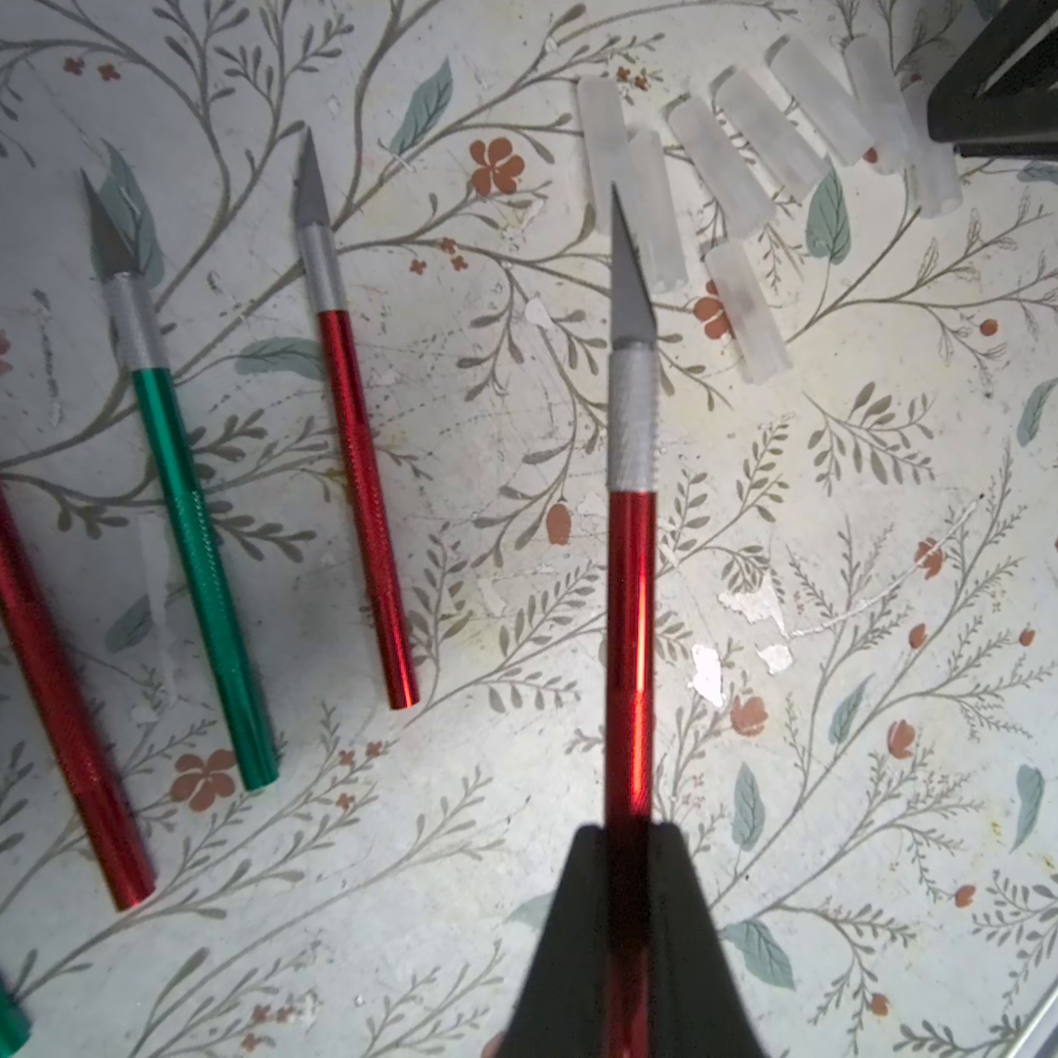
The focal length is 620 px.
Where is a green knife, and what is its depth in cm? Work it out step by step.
Pixel: (127, 292)
Endpoints: (97, 195), (262, 786)
Size in pixels = sqrt((262 - 97)**2 + (786 - 195)**2) = 614 px
True size ~ 13.5 cm
Distance from the camera = focal length * true size / size in pixels = 620 * 13.5 / 614 = 13.6 cm
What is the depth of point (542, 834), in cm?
17.0
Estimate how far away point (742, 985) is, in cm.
18.6
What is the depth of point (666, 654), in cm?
18.2
